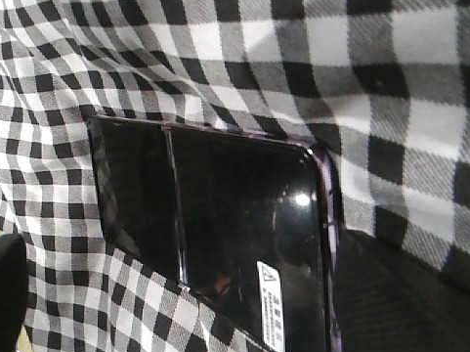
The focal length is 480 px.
the checked sheet located at (261, 25) alignment move from the gripper's centerline: 18 mm right, 57 mm up
the phone located at (212, 241) distance along gripper axis: 51 mm
the phone located at (212, 241) left-right relation to gripper: Right
the checked sheet located at (261, 25) forward distance from tips along the approach axis: 15 mm
